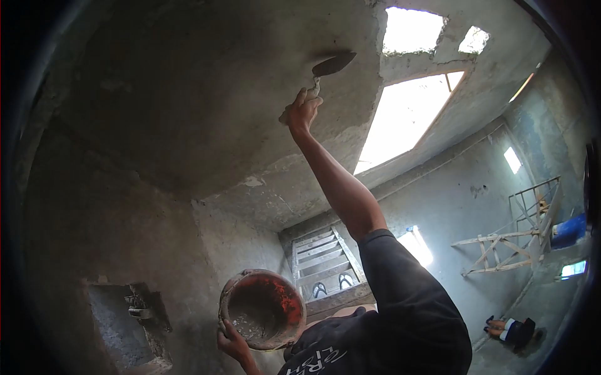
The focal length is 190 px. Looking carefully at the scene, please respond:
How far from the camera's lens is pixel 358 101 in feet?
2.346

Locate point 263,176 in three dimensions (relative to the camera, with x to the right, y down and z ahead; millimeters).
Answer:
(-212, -58, 994)

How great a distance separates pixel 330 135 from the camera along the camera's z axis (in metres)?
0.895

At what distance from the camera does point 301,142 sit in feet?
1.379

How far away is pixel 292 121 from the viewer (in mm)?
423

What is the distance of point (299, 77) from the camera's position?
493 mm

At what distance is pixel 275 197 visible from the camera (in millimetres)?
1365

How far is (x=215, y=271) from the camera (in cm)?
78.2

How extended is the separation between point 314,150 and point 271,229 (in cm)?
195.8

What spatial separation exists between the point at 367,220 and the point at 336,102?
1.677 feet

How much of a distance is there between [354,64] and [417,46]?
15.36 inches

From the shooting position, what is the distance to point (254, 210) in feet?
4.606

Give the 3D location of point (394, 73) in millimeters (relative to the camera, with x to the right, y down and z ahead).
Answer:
(375, -467, 629)

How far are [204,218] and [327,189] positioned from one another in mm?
755

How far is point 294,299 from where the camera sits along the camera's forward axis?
60.7 cm

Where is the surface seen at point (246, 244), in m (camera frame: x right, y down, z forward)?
(-0.420, 0.418, 1.324)
